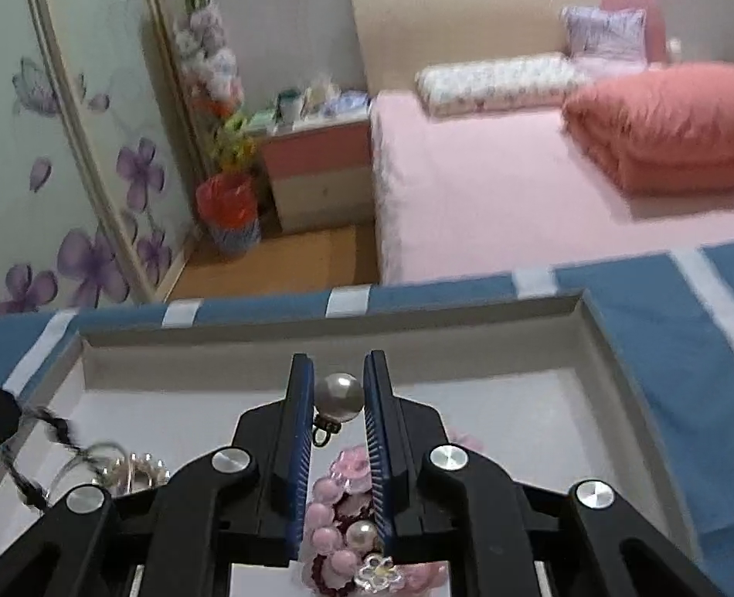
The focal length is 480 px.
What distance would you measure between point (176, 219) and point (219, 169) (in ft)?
1.066

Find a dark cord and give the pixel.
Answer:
(59, 429)

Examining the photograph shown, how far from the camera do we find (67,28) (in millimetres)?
1149

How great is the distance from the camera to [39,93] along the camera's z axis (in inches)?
42.43

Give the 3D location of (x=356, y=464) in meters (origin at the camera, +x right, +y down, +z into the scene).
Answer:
(-0.004, 0.076, 0.210)

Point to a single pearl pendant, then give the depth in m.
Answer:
[338, 394], 0.120 m

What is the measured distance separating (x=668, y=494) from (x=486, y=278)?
214mm

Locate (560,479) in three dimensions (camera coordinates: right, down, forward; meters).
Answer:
(0.089, 0.085, 0.197)

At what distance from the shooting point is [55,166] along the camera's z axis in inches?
46.27

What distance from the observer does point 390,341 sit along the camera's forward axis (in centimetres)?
27.3

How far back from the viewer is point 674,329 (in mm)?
256

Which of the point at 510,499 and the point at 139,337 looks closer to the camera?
the point at 510,499

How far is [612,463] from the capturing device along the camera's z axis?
7.64 inches

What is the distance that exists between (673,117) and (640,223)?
0.268 meters

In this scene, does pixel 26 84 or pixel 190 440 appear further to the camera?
pixel 26 84

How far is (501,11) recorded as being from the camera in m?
1.736

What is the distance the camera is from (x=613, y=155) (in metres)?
1.077

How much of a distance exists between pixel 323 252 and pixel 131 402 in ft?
5.293

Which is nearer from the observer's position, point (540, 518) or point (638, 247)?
point (540, 518)
